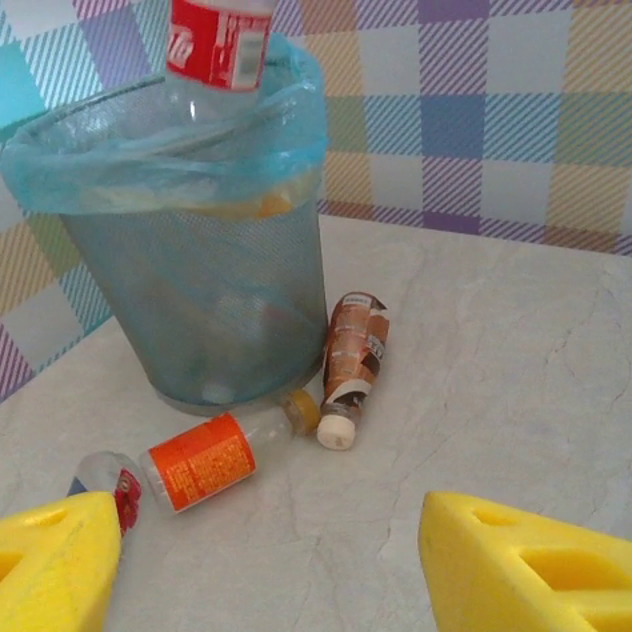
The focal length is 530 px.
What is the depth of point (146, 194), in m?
0.35
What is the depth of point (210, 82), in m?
0.34
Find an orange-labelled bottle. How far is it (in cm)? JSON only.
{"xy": [195, 463], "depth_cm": 42.1}
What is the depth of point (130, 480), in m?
0.44
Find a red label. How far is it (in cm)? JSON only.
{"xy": [222, 40], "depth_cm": 31.6}
